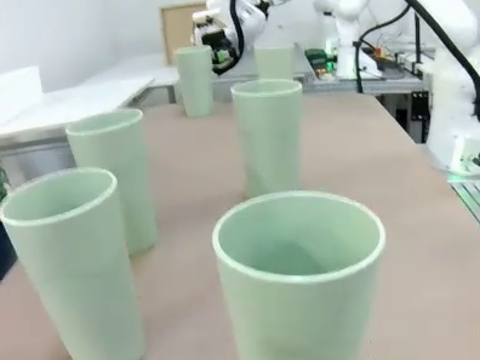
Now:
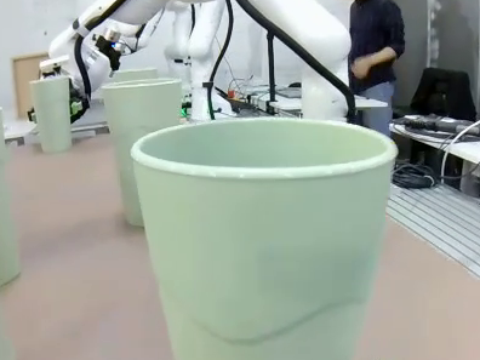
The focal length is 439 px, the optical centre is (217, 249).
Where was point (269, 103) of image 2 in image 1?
[415, 65]
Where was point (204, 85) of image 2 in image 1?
[352, 44]
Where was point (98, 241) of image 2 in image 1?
hidden
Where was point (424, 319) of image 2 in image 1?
[465, 335]
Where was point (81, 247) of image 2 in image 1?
[207, 225]
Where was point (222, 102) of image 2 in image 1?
[368, 61]
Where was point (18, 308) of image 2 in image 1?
[149, 276]
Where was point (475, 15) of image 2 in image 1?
out of view
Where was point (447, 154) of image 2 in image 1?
out of view
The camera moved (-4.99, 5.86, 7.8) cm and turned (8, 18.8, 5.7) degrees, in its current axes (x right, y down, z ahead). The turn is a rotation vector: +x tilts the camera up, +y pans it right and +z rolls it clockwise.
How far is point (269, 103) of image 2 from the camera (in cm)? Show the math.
Match in image 1: (415, 65)
Lens distortion: too large to triangulate
Depth by eye ≈ 224.7 cm
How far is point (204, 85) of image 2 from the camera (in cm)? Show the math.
Match in image 1: (352, 44)
Lens distortion: too large to triangulate
Depth by eye ≈ 205.4 cm
